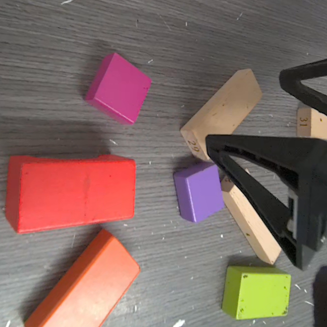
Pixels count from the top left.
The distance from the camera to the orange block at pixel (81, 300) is 7.4 inches.
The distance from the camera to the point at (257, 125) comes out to 11.1 inches.
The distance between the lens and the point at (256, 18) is 10.8 inches.
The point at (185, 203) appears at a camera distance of 9.1 inches.
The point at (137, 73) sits 7.7 inches from the camera.
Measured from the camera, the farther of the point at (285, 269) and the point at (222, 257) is the point at (285, 269).
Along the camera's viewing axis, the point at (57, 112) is 7.2 inches out.
